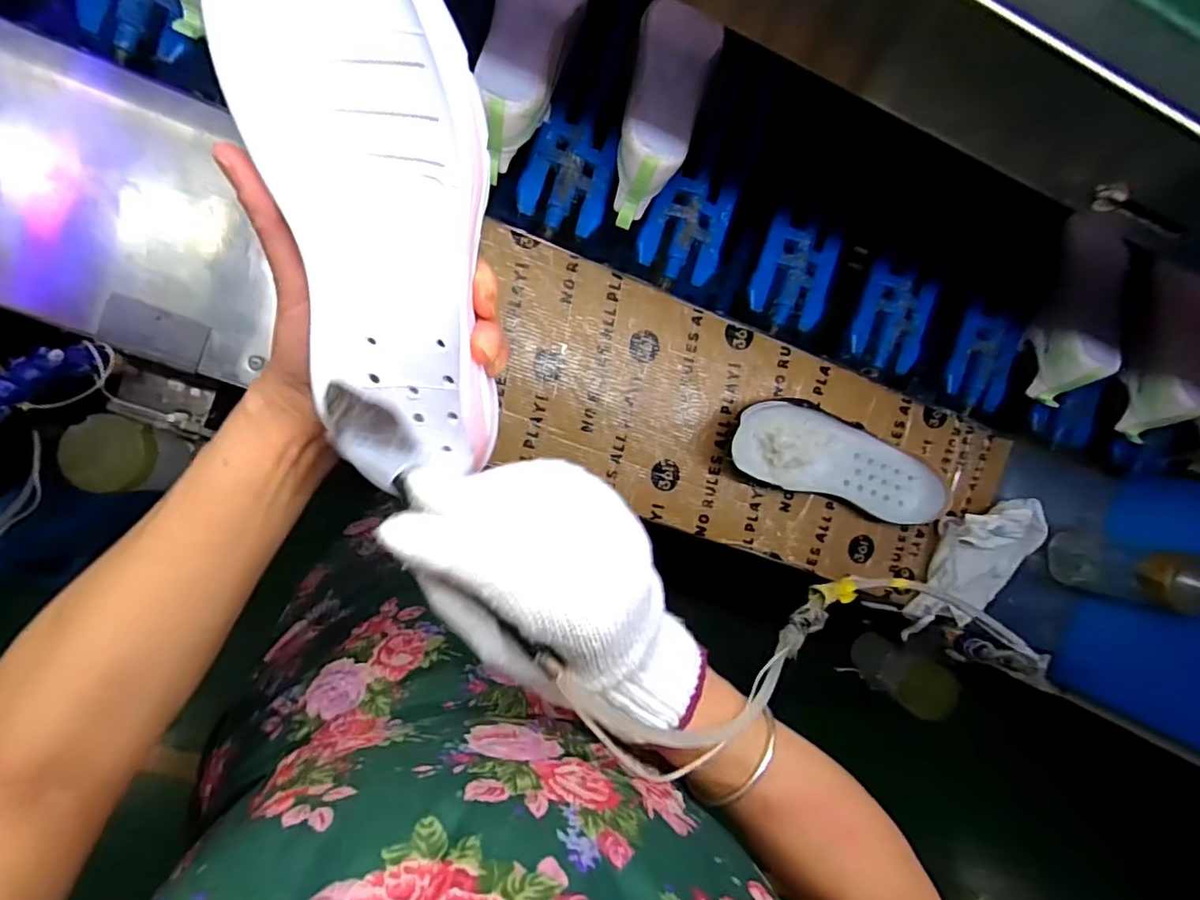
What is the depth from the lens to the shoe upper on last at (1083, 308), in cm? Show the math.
Edge pixels: (1070, 217), (1054, 406)
Physical span across the line of sight ≈ 22.8 cm
Apparent span = √((1070 − 1054)² + (406 − 217)²) = 190 px
Focal length ≈ 580 px
Distance = focal length × physical span / apparent span = 580 × 22.8 / 190 = 69.6 cm
